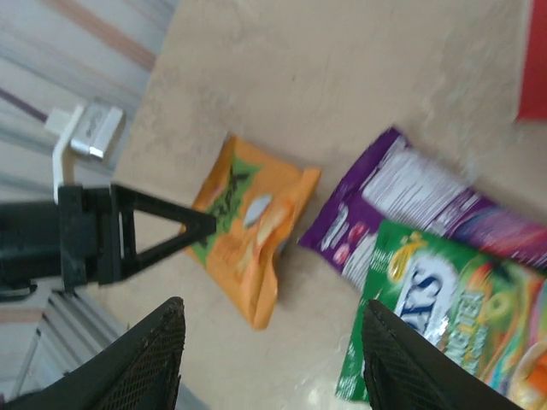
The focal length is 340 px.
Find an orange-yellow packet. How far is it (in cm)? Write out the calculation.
Location: (257, 194)
Edges: (222, 288), (268, 155)
Size in the image = √((268 - 222)² + (288 - 155)²) = 141 px
Physical size ≈ 14.5 cm
Distance = focal length · physical size / size in the image = 340 · 14.5 / 141 = 35.0 cm
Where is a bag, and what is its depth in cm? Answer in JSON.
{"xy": [477, 305], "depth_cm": 21.1}
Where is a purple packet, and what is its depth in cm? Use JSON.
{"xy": [394, 183], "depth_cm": 27.3}
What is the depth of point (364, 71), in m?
0.349
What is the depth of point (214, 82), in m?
0.491
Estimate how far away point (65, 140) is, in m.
0.228
